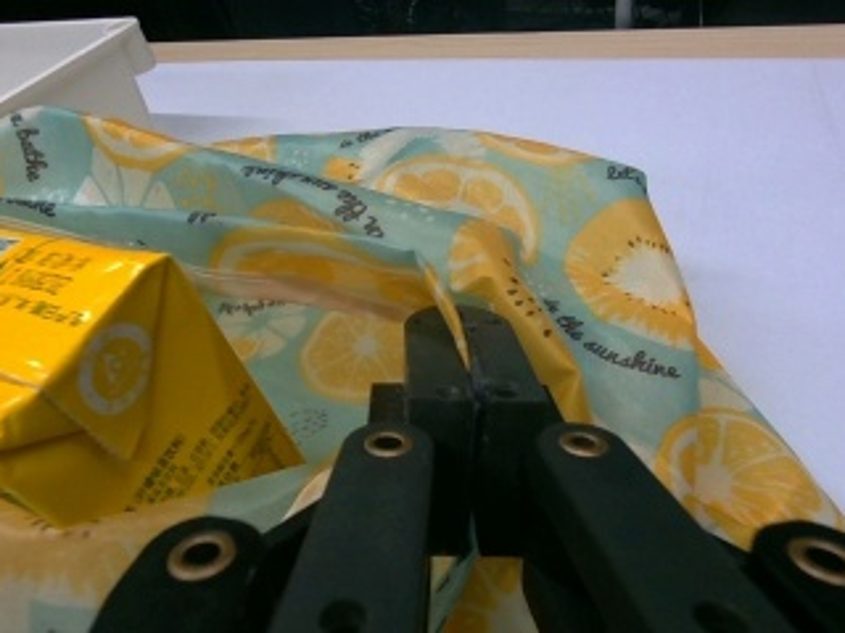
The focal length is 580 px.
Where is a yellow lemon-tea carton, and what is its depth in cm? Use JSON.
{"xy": [43, 367], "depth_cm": 7.9}
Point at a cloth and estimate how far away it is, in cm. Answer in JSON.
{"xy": [508, 243], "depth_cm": 13.7}
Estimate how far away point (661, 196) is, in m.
0.245
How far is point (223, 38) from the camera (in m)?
1.444
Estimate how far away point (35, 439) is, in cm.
7.8
